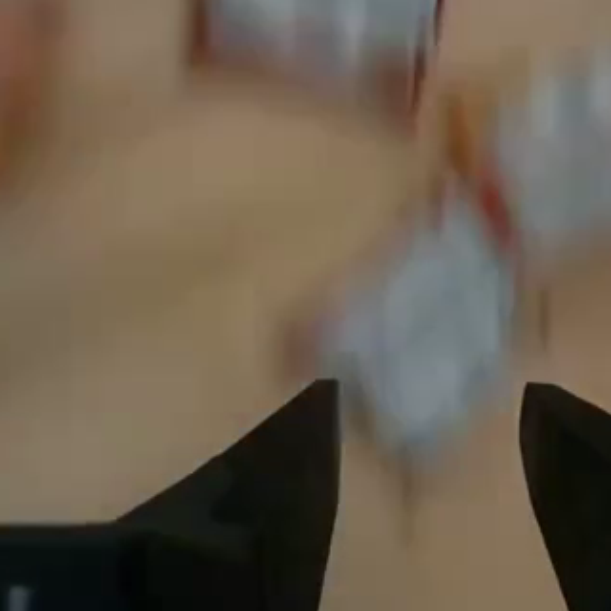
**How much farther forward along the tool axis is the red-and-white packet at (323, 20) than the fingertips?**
27.6 centimeters

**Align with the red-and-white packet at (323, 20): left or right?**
left

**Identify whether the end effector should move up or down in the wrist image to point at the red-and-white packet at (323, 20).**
up

